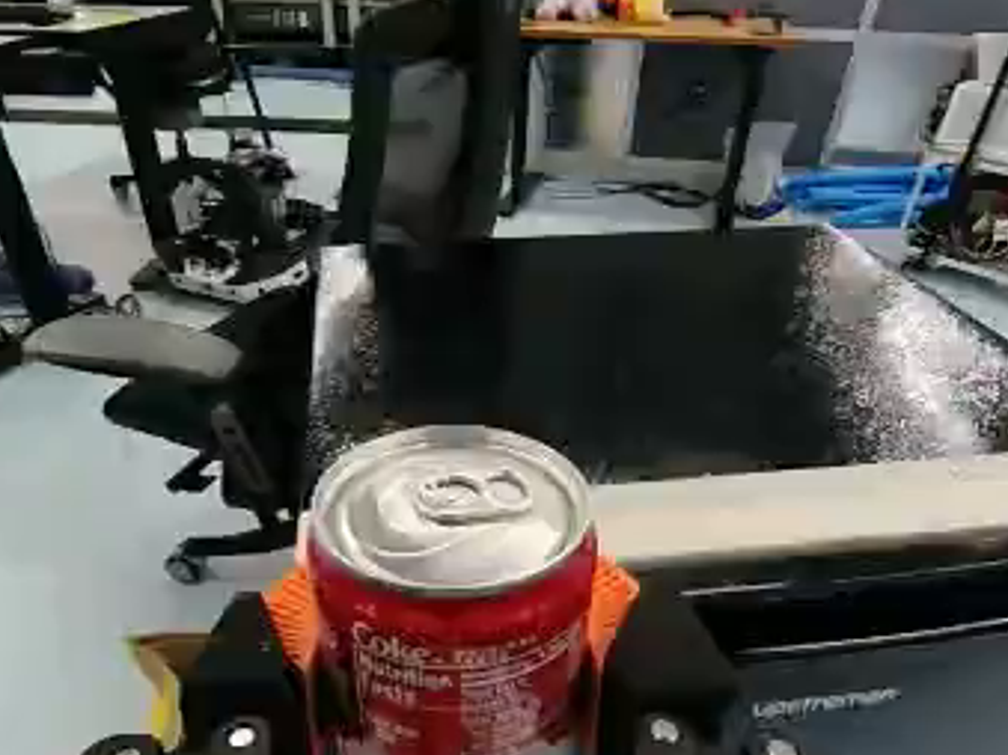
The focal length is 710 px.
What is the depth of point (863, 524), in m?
0.334
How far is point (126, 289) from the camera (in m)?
2.421
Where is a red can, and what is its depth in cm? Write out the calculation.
Pixel: (456, 726)
Edges: (340, 670), (578, 670)
Size in the image = 578 - 340 = 238 px
True size ≈ 4.7 cm
Distance from the camera = focal length · true size / size in the image = 710 · 4.7 / 238 = 14.0 cm
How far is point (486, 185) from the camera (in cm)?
84.1
